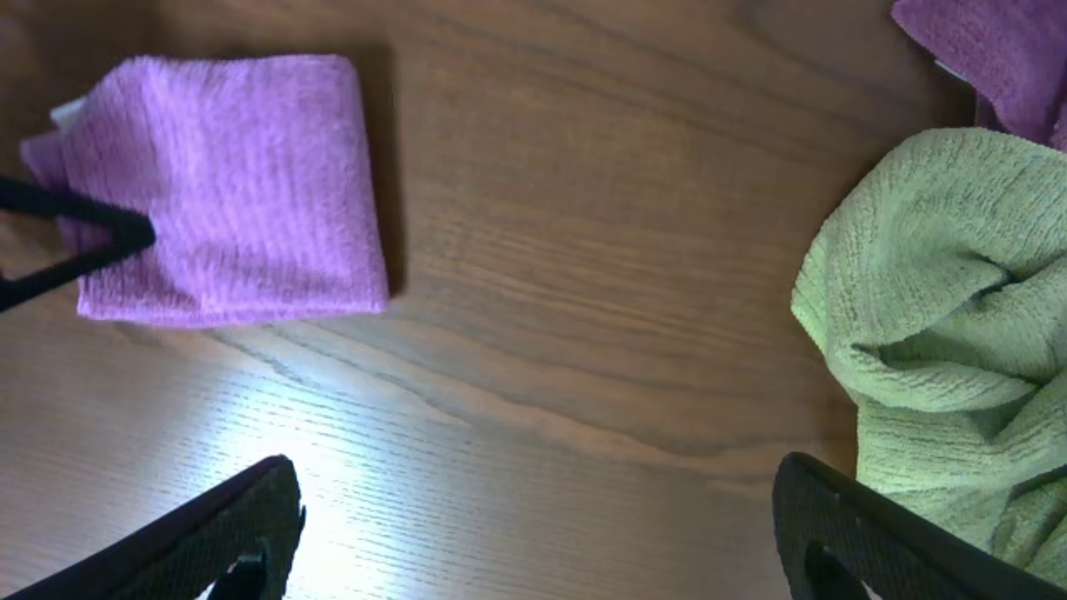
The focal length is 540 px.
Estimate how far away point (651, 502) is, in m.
0.313
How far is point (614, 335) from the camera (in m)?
0.303
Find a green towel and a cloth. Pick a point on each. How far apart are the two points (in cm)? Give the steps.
Green towel: at (931, 290), depth ≈ 26.9 cm
Cloth: at (212, 144), depth ≈ 26.6 cm
Offset across the image ≈ 36.5 cm
Depth offset = 26.9 − 26.6 = 0.3 cm
Straight-line distance = √(offset across the image² + depth offset²) = √(36.5² + 0.3²) = 36.5 cm
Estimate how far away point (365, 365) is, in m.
0.304
